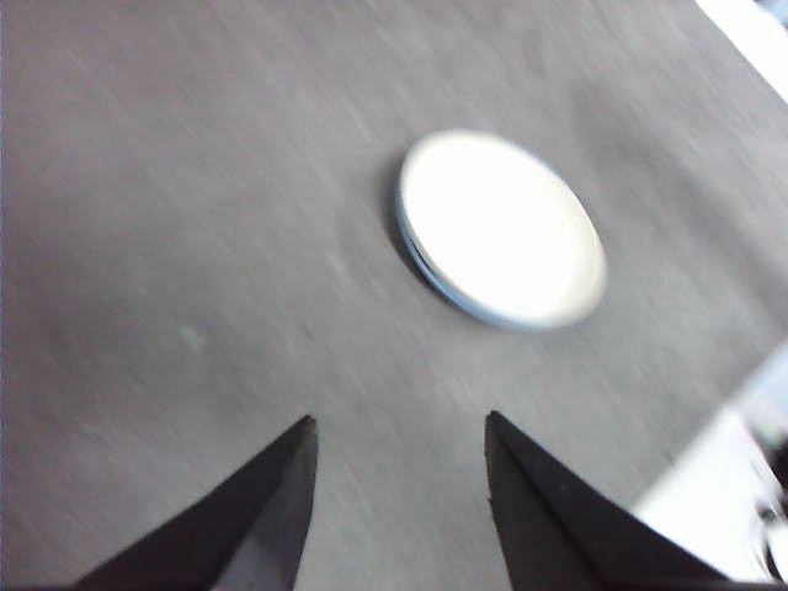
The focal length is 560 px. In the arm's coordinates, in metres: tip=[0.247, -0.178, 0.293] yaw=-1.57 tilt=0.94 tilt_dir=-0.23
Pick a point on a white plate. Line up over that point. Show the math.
White plate: pixel (502, 228)
Going straight down, the gripper lands at: (272, 567)
Error right in the picture ~ 0.179 m
Error up in the picture ~ 0.294 m
Picture right, in the arm's axes = (cos(yaw), sin(yaw)) = (cos(-1.57), sin(-1.57)) = (0.001, -1.000)
Picture up, in the arm's axes = (-sin(yaw), cos(yaw)) = (1.000, 0.001)
Move = error right * picture right + error up * picture up = 0.179 * (0.001, -1.000) + 0.294 * (1.000, 0.001) = (0.294, -0.179) m
Target = tip + move = (0.247, -0.178) + (0.294, -0.179) = (0.541, -0.357) m
Length of the move = sqrt(0.294**2 + (-0.179)**2) = 0.344 m
Already lined up (within 0.02 m)? 0.344 >= 0.02, so no
